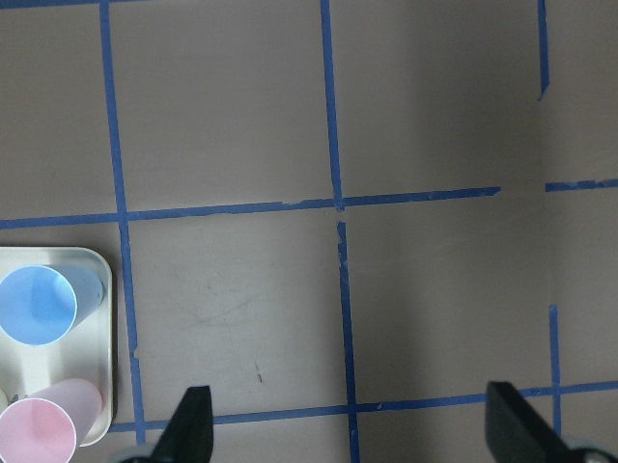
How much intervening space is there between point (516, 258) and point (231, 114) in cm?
36.1

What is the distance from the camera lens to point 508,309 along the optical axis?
516mm

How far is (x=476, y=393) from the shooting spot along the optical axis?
1.705 ft

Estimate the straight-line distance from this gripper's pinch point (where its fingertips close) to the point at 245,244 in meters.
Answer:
0.354

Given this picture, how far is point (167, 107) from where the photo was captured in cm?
48.9

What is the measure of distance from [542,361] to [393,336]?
0.584 feet

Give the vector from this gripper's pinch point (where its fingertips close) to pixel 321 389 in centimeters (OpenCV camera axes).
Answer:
(-0.2, 12.1, 35.2)

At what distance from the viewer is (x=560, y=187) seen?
0.511 meters

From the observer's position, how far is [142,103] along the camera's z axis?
488mm

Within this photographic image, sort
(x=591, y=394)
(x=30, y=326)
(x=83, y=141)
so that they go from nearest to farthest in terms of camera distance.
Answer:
(x=30, y=326) < (x=83, y=141) < (x=591, y=394)

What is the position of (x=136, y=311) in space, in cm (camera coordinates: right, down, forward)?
(-19.5, 8.7, 49.9)

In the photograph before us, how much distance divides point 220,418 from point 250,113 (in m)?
0.345

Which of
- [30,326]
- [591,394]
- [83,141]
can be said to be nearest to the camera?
[30,326]

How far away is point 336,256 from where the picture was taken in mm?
505

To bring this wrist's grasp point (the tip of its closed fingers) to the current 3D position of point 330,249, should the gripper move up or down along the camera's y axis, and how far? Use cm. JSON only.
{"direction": "up", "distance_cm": 3.9}

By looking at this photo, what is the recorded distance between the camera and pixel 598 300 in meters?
0.520

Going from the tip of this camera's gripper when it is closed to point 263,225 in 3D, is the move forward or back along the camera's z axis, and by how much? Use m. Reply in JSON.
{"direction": "forward", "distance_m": 0.340}

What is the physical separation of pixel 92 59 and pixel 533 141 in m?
0.497

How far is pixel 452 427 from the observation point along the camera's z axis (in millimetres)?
521

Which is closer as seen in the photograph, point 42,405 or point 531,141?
point 42,405

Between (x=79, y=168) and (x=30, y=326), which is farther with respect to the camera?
(x=79, y=168)

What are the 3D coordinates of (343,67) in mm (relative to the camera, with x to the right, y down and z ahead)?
(35, -184, 495)

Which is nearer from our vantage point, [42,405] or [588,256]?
[42,405]

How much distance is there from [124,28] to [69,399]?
1.280ft

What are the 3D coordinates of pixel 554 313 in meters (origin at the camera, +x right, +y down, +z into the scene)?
(0.282, 0.094, 0.519)

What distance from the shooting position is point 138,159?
49.1 centimetres

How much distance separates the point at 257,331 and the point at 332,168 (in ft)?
0.664
